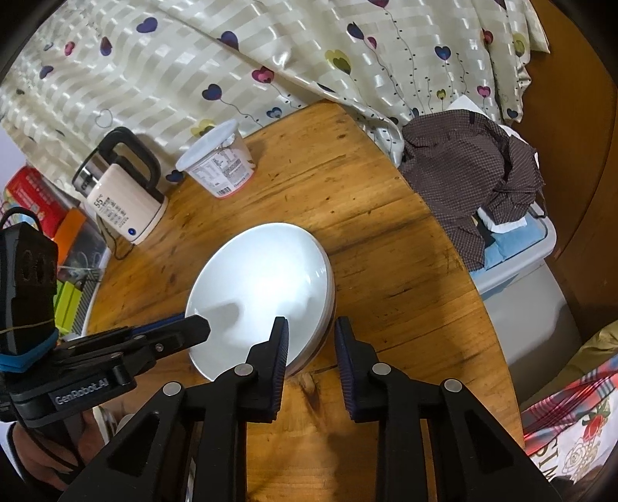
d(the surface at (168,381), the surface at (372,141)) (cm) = 38.5
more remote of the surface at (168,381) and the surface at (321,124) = surface at (321,124)
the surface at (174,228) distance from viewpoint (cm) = 39.0
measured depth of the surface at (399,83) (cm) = 45.8
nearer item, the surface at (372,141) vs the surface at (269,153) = surface at (372,141)
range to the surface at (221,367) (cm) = 13.5
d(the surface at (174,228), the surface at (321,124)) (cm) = 32.3
